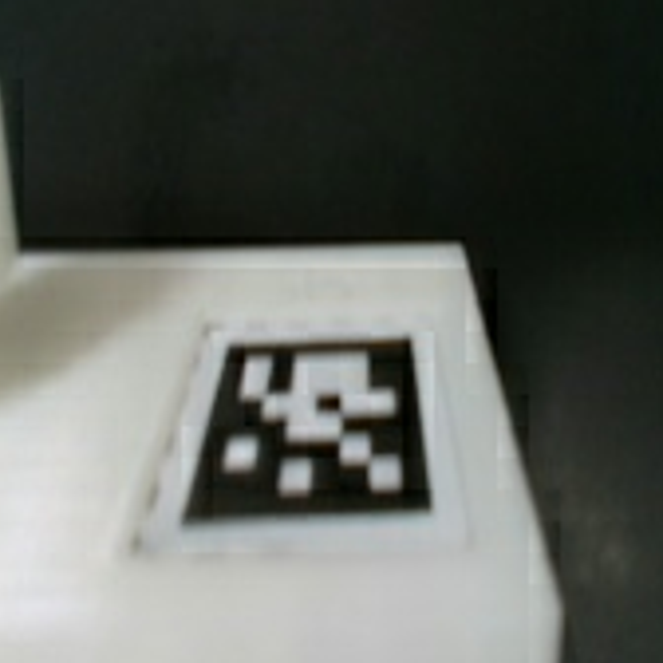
What distance is pixel (593,207) from the camera at? Round it.
Answer:
About 0.09 m.
What distance is pixel (353,254) from the camera at? Round it.
Answer:
About 0.09 m.
What distance is pixel (88,33) from the camera at? Round it.
Answer:
About 0.09 m.
What distance is pixel (69,151) from the camera at? Round it.
Answer:
About 0.09 m.
What distance is pixel (463,120) from the camera at? Round it.
Answer:
About 0.09 m.
What distance is pixel (518,290) from the camera at? Round it.
Answer:
About 0.09 m.
